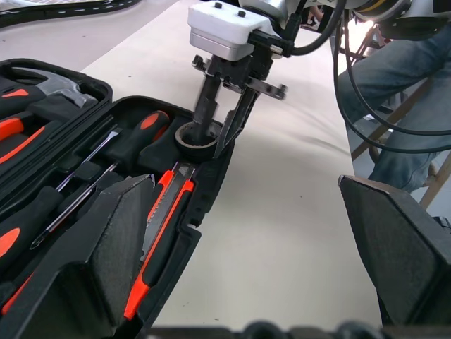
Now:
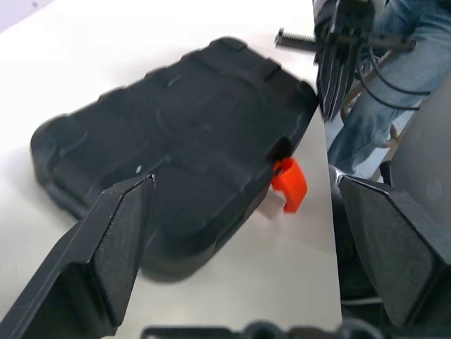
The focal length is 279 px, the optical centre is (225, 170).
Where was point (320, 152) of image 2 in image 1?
hidden
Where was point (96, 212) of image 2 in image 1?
on the gripper
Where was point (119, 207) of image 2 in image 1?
on the gripper
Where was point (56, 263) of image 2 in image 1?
on the gripper
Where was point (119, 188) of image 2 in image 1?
on the gripper
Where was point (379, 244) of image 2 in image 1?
on the gripper
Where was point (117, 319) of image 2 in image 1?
on the gripper
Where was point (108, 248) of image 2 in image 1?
on the gripper
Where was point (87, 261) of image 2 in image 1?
on the gripper
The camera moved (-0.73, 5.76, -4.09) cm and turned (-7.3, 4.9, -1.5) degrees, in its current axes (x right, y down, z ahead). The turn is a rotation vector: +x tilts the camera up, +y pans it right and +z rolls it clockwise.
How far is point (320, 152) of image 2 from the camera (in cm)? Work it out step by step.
Match in image 1: hidden, so can't triangulate
Depth ≈ 30.4 cm
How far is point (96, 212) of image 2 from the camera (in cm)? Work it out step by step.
Match in image 1: it moves with the camera, so can't triangulate
Depth ≈ 7.0 cm
